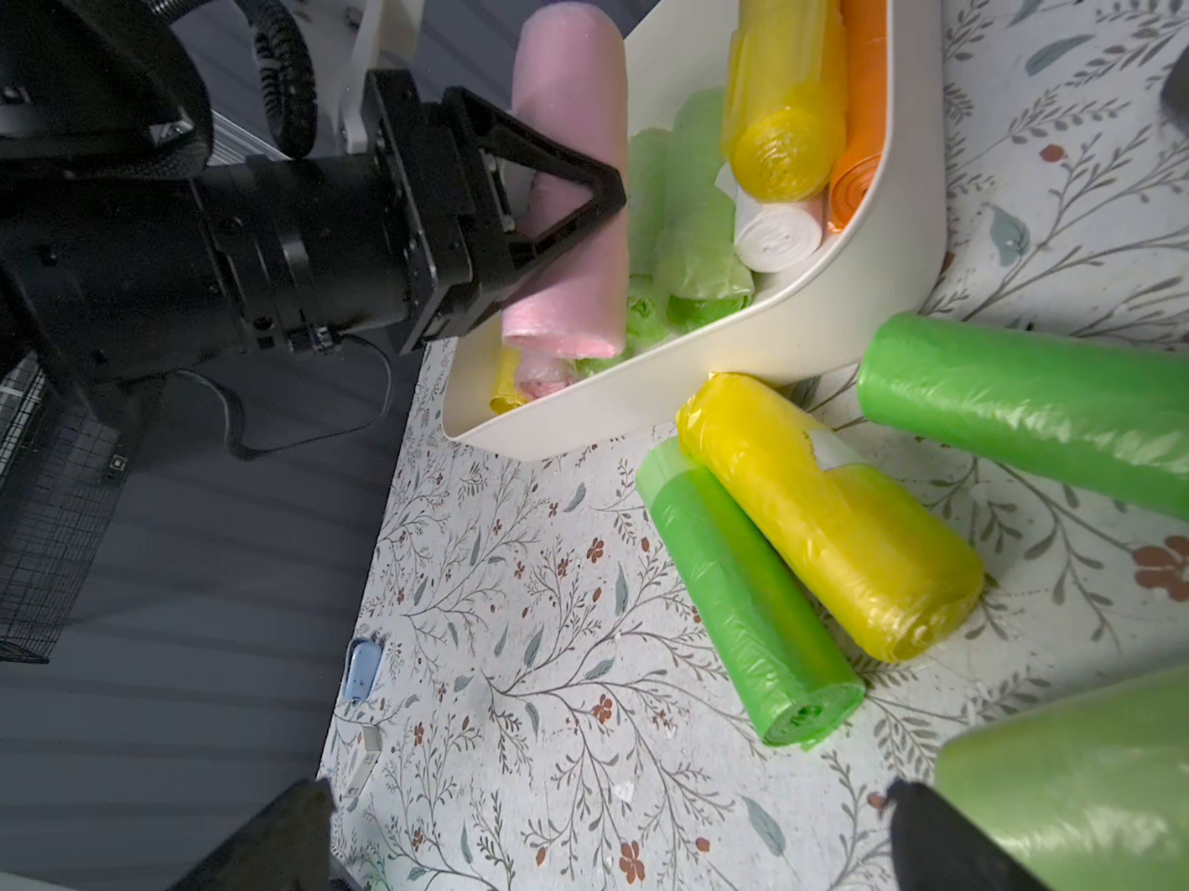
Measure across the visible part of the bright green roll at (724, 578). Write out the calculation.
Physical size ≈ 14.8 cm
Edge pixels: (646, 458), (826, 734)
Apparent size = √((826 - 646)² + (734 - 458)²) = 330 px
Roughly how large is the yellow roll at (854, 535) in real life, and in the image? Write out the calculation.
Physical size ≈ 13.9 cm
Edge pixels: (704, 385), (950, 631)
Apparent size = √((950 - 704)² + (631 - 385)²) = 348 px
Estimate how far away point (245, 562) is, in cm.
69.5
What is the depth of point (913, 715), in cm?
21.3
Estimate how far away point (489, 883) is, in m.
0.37
